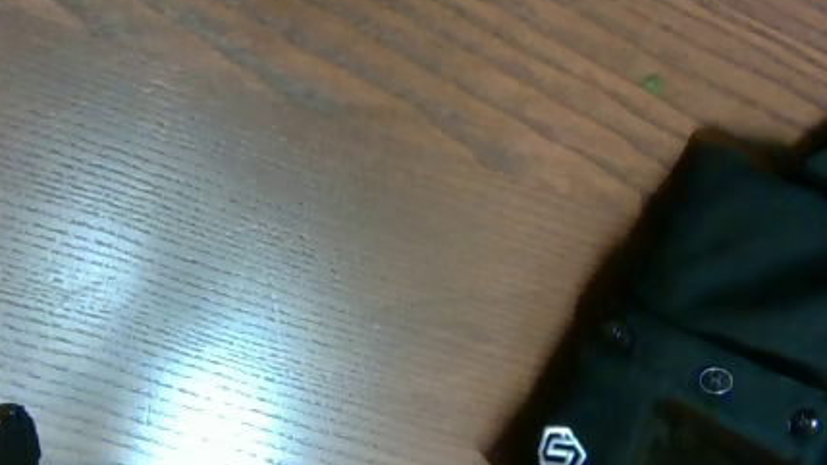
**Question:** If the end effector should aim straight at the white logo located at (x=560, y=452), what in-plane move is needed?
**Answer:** Right 0.103 metres, then down 0.140 metres

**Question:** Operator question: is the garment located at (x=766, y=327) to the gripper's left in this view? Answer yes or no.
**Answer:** No

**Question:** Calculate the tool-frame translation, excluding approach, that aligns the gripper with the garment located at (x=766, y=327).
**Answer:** Right 0.186 metres, then down 0.086 metres

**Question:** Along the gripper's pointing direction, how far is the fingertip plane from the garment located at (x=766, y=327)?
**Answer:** About 0.142 metres

